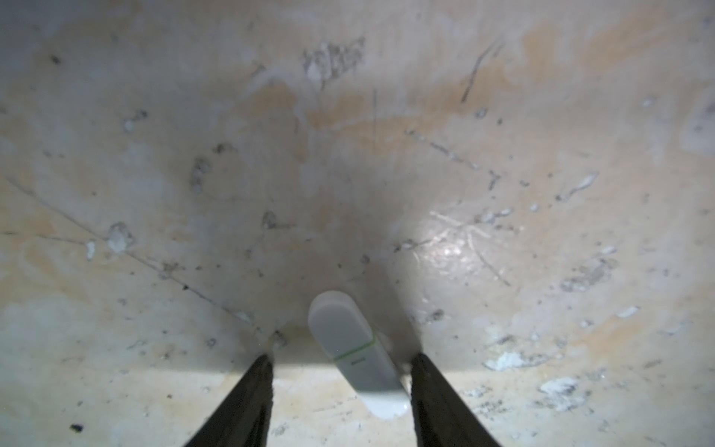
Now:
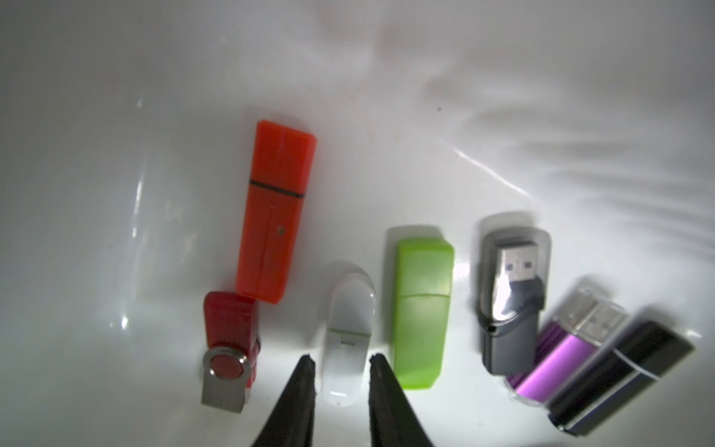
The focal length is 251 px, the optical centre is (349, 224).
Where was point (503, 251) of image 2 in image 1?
moved
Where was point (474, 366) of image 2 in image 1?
out of view
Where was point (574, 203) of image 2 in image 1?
out of view
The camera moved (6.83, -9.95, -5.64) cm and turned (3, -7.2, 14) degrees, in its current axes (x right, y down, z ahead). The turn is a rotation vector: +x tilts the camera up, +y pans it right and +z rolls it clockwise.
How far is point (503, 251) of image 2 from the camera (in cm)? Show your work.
Match in image 1: it moved, so can't triangulate
Estimated depth: about 8.3 cm
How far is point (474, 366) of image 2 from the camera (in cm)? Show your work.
Match in image 1: out of view, so can't triangulate
Estimated depth: about 11.2 cm
